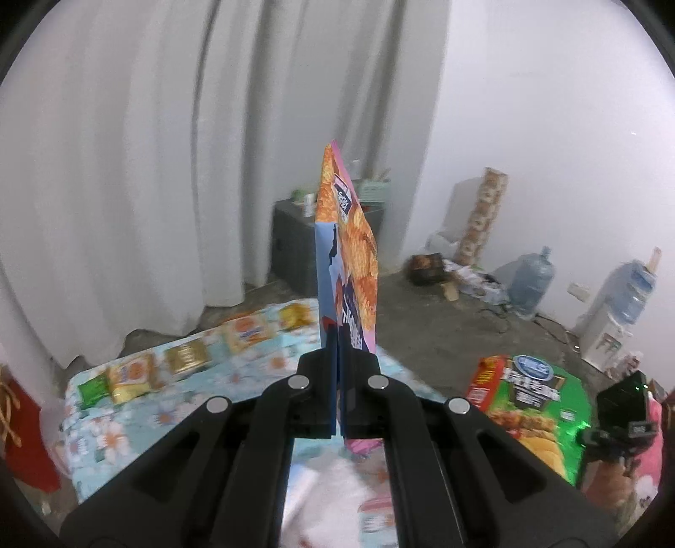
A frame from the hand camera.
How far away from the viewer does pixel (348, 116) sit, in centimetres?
approx. 131.2 centimetres

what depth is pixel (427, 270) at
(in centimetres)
approx. 154.2 centimetres

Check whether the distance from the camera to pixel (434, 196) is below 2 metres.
yes

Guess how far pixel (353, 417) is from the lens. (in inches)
approx. 2.6 inches

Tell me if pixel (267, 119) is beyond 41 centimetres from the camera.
yes

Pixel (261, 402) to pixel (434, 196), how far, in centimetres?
approx. 176.4 centimetres

